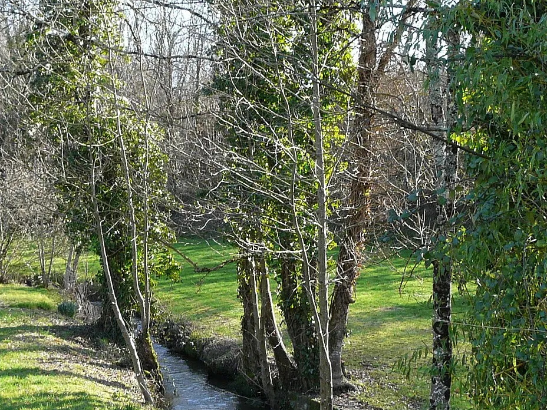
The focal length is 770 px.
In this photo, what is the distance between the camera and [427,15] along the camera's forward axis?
4.11 m

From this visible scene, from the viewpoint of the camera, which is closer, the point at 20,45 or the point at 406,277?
the point at 406,277

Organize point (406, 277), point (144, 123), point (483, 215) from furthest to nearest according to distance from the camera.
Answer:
point (144, 123) → point (406, 277) → point (483, 215)

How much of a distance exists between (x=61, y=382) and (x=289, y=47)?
520 cm

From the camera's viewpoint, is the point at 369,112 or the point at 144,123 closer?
the point at 369,112

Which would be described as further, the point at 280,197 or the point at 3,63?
the point at 3,63

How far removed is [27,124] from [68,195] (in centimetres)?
137

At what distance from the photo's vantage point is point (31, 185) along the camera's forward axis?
1580 centimetres

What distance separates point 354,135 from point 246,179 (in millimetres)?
2373

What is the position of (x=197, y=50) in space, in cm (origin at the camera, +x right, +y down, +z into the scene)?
(-98, -198, 989)

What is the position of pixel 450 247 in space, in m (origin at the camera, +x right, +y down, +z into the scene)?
(0.94, 0.23, 4.15)

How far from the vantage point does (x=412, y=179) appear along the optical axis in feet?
25.1

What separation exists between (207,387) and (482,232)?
362 inches

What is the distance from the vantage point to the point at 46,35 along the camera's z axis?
10.3 metres

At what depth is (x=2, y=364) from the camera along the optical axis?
10455 mm

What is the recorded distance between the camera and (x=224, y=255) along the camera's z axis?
799 inches

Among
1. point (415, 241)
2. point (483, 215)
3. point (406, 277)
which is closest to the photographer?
point (483, 215)

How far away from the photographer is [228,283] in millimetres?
19478

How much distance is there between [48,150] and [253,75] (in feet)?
13.7

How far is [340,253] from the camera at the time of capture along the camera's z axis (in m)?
10.2

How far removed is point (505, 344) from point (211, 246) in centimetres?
1559

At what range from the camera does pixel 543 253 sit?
3.62 meters

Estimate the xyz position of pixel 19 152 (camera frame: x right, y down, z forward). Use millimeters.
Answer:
(-5302, -1087, 15832)
